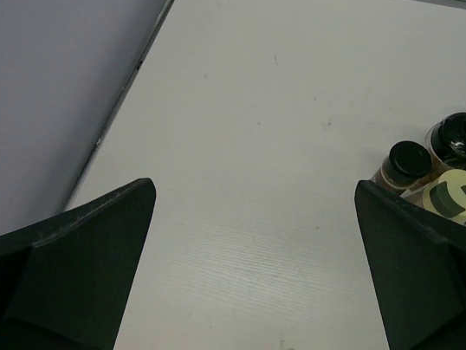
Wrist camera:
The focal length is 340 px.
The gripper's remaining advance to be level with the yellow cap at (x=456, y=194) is 0.08 m.
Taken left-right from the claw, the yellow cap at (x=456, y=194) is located 0.18 m right.
